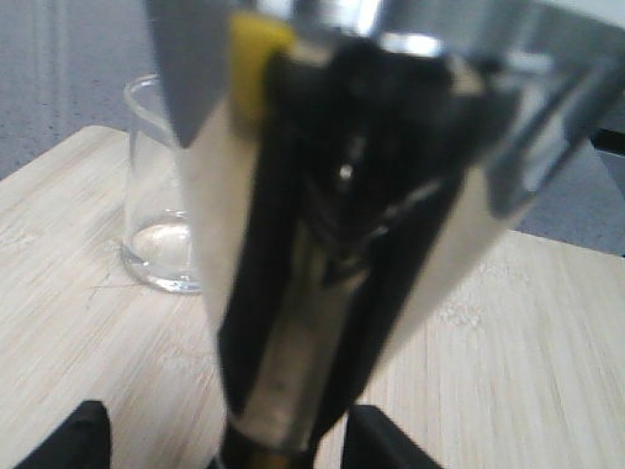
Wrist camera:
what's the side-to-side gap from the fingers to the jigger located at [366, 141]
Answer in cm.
Compared with the fingertips, the jigger located at [366, 141] sits off to the side by 2.0 centimetres to the right.
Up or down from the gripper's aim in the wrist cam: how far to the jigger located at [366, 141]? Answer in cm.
Seen from the wrist camera, the jigger located at [366, 141] sits off the gripper axis vertically, at 5.8 centimetres up.
